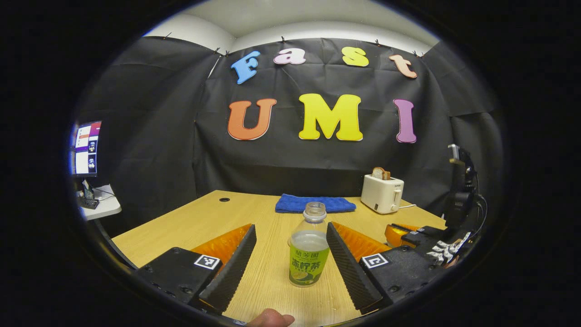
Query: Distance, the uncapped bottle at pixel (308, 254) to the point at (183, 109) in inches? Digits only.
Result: 41.6
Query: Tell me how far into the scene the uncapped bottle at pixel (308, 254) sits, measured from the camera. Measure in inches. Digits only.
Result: 6.0
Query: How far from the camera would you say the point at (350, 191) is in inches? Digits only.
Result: 28.4
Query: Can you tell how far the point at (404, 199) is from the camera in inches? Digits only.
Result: 24.5
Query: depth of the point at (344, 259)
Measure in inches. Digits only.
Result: 3.2
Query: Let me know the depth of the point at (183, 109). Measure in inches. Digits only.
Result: 27.0
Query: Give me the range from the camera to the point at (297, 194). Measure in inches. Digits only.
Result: 29.6
